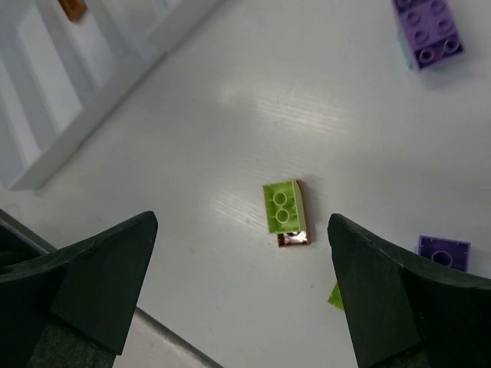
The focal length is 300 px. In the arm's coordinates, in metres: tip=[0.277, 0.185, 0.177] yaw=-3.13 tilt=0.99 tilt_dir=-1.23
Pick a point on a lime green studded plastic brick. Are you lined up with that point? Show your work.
Lime green studded plastic brick: pixel (285, 214)
Going straight down, the gripper lands at: (321, 207)
Offset right in the image: about -0.027 m
Offset up in the image: about -0.006 m
Image right, in the arm's axes = (cos(yaw), sin(yaw)) = (cos(-3.13), sin(-3.13)) = (-1.000, -0.012)
Image up, in the arm's axes = (-sin(yaw), cos(yaw)) = (0.012, -1.000)
Move = offset right * image right + offset up * image up = -0.027 * (-1.000, -0.012) + (-0.006) * (0.012, -1.000) = (0.027, 0.006) m
Target = tip + move = (0.277, 0.185) + (0.027, 0.006) = (0.304, 0.191) m
Length of the move = sqrt(0.027^2 + 0.006^2) = 0.028 m
Lined up (within 0.02 m)? 0.028 >= 0.02, so no
